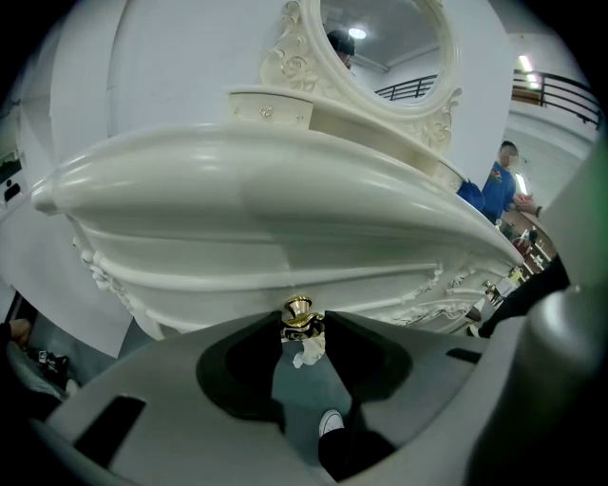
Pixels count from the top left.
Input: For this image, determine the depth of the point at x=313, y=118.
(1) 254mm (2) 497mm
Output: (1)
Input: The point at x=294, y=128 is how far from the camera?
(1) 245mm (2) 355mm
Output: (1)
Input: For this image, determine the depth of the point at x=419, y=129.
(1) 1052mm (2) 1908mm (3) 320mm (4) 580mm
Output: (3)
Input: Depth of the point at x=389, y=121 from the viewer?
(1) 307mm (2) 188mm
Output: (1)
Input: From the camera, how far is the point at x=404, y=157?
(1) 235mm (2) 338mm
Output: (2)
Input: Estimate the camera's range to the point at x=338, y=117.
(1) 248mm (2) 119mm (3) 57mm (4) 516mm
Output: (1)
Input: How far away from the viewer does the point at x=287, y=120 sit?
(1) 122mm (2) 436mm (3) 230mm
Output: (3)
